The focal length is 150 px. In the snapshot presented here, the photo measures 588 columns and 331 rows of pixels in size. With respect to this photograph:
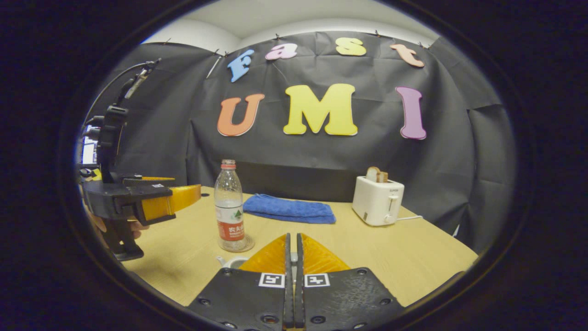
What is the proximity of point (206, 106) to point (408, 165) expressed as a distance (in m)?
1.256

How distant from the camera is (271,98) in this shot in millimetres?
718

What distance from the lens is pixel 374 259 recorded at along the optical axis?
239 mm

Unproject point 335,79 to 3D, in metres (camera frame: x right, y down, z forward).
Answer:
(0.205, -0.523, 0.618)

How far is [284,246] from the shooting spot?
0.113 meters

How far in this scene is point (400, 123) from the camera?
501 mm

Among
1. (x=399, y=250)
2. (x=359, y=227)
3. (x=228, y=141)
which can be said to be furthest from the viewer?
(x=228, y=141)

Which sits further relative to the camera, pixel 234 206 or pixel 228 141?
pixel 228 141

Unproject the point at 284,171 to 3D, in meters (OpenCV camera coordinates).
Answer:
(-0.050, 0.013, 0.681)

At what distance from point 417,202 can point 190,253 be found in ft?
2.850

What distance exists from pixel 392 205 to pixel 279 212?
0.380m

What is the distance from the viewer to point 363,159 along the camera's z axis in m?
0.588

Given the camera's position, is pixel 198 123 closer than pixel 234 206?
No

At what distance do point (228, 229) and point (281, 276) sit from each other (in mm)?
243

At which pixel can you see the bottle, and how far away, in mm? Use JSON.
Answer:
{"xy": [229, 207], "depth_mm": 256}

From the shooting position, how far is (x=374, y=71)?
0.543 meters

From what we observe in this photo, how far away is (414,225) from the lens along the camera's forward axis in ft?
1.147

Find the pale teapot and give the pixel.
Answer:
(231, 262)

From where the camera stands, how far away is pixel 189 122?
2.516 ft
